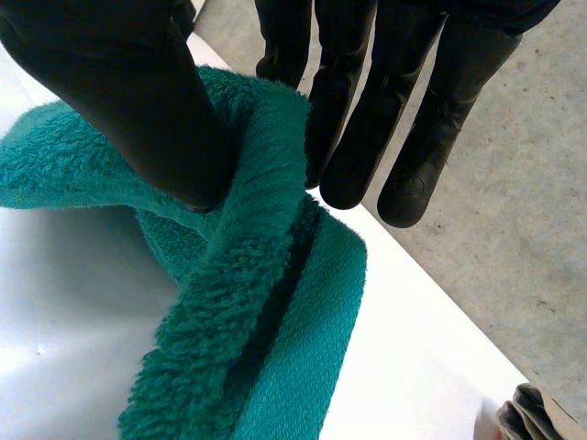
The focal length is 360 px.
Who's farther from the camera here, point (374, 410) or point (463, 280)?
point (463, 280)
Where along the depth axis is point (548, 177), counting from the camera? Roughly is fine. Don't use digits.
fifty-seven centimetres
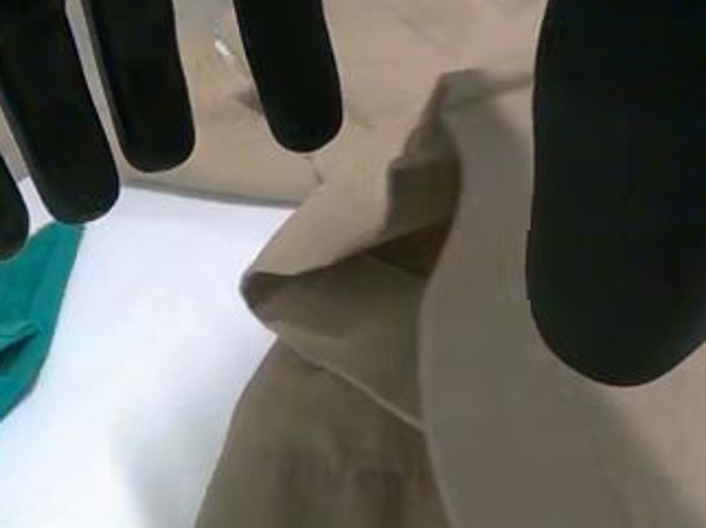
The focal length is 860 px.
Who's farther from the camera here, point (44, 360) or point (198, 202)?
point (198, 202)
Where along the depth axis is point (33, 500), counting from the camera? Roughly is fine. Don't use digits.
twenty-seven centimetres
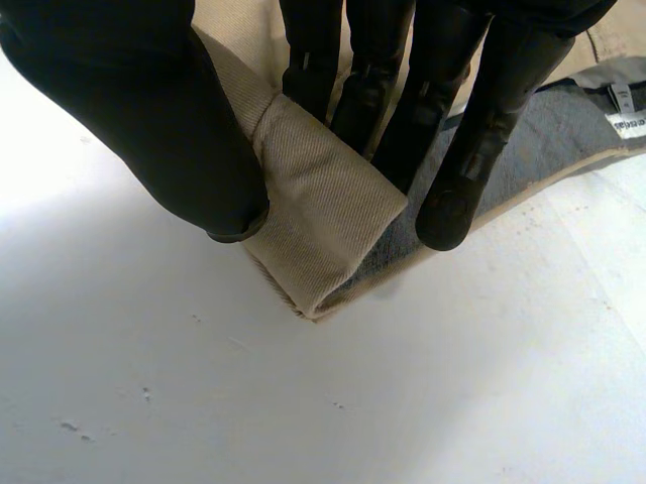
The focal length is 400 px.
Who's farther from the camera here, point (545, 366) or point (243, 400)?
point (545, 366)
Where along the depth axis is point (582, 279), counting from the camera? Roughly is fine. Don't use digits.
seventeen centimetres
